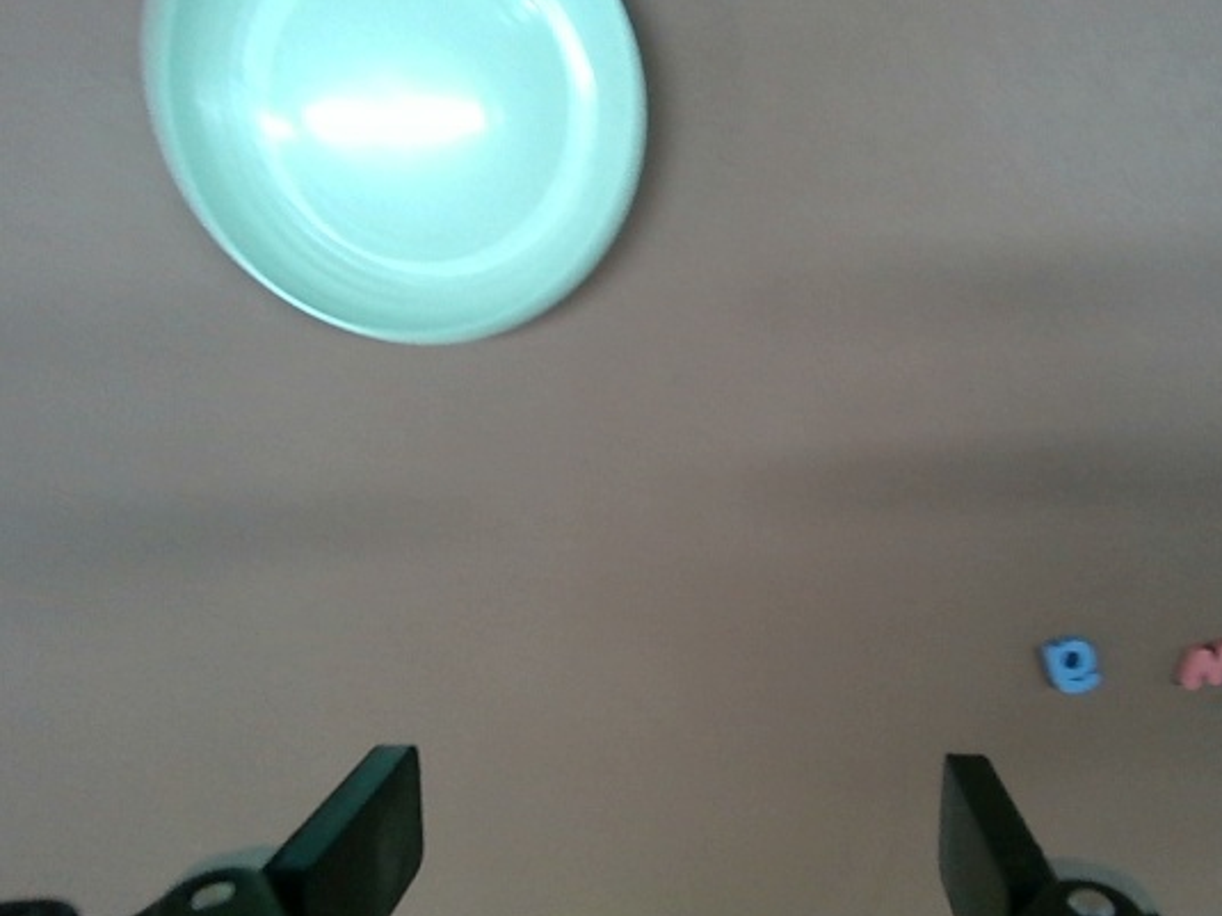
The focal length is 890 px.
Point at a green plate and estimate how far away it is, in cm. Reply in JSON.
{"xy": [398, 87], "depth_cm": 38.4}
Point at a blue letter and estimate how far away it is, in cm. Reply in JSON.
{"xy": [1074, 675], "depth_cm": 48.6}
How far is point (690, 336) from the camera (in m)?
0.427
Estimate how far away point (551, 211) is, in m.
0.399
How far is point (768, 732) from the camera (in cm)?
49.3
